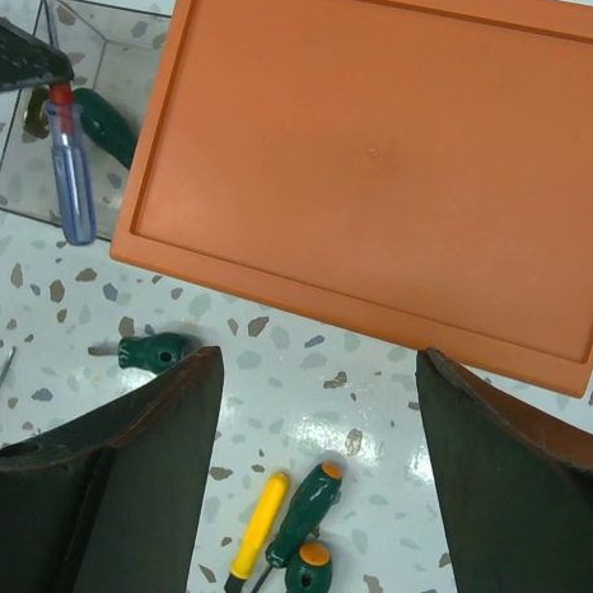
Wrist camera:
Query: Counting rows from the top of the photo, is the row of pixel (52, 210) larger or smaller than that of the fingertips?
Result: Smaller.
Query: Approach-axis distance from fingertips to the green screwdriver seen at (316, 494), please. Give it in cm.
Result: 3.6 cm.
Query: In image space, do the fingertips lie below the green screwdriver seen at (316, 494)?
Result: No.
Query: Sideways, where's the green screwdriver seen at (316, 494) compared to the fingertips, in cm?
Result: 0.3 cm left.
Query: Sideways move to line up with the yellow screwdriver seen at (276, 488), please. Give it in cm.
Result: 3.2 cm left.
